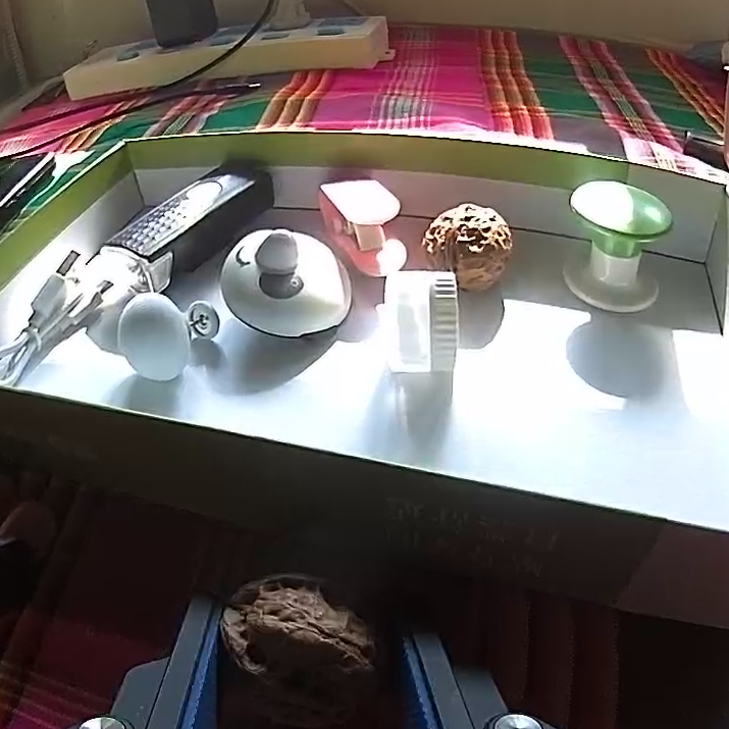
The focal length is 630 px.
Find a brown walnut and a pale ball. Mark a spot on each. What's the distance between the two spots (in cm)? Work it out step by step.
Brown walnut: at (301, 664), depth ≈ 10.2 cm
Pale ball: at (153, 337), depth ≈ 17.2 cm
Gap in the image plane ≈ 8.0 cm
Depth gap = 17.2 - 10.2 = 7.0 cm
Straight-line distance = √(gap in the image plane² + depth gap²) = √(8.0² + 7.0²) = 10.6 cm
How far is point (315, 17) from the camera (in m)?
0.406
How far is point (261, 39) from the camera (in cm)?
37.5
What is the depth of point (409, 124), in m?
0.291
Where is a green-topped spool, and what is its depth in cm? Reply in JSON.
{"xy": [617, 241], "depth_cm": 16.6}
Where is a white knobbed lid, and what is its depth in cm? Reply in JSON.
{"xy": [285, 281], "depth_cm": 17.8}
